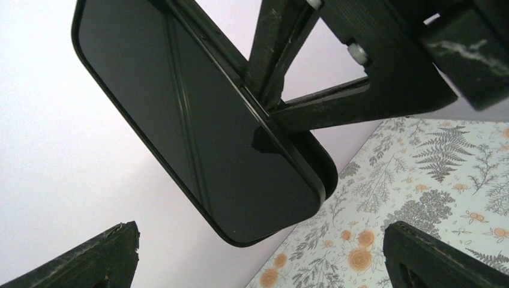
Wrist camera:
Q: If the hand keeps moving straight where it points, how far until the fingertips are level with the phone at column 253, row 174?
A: 0.028 meters in the pointing direction.
